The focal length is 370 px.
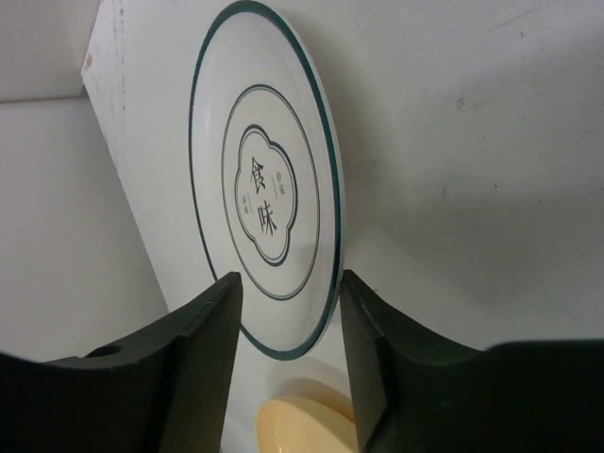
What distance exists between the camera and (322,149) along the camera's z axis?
16.1 cm

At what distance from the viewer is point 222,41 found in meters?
0.189

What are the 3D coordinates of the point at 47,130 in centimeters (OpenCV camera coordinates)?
(-36.3, -14.0, 52.3)

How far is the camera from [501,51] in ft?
0.353

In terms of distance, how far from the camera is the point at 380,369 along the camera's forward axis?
6.9 cm

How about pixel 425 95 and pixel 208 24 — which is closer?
pixel 425 95

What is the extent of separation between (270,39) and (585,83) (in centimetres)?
11.9

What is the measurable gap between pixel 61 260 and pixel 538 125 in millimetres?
586

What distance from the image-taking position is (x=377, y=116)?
14.9cm

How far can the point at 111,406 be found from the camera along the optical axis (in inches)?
2.05

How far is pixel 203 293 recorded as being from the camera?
0.115m

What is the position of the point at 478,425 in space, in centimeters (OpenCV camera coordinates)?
(1.8, 2.0, 3.8)

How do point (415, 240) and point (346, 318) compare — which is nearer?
point (346, 318)

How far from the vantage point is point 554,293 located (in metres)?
0.118

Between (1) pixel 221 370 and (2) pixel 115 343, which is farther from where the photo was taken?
(1) pixel 221 370

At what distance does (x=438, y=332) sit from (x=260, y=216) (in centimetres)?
11.2

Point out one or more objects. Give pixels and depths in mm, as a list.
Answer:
- yellow-orange plate [302,429]: 290 mm

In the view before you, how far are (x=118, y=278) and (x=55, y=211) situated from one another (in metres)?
0.128
